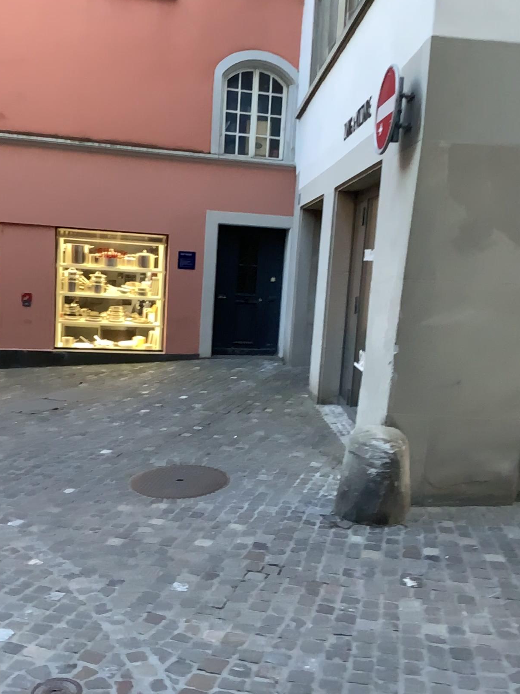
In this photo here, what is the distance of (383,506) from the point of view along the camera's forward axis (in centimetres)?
417

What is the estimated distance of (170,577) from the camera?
338 cm

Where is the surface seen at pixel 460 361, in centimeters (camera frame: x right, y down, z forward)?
(127, 9, 439)

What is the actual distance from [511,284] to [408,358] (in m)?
0.79

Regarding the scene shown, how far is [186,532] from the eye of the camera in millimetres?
3973

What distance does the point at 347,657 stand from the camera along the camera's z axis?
2698mm

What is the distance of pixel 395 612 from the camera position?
10.1 ft

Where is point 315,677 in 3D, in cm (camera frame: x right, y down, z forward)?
(21, 122, 256)

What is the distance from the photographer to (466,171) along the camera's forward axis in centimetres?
429

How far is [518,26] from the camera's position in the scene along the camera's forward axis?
4.18 metres

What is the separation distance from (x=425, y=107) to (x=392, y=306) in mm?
1240

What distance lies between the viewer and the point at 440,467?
14.6ft

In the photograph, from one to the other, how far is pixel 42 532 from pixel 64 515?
0.28 metres

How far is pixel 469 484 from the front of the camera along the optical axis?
447cm

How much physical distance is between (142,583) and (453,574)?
1.56 m

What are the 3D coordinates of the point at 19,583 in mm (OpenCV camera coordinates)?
(-1139, 1121, 3231)

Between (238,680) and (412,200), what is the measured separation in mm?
2956

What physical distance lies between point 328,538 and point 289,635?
1.10m
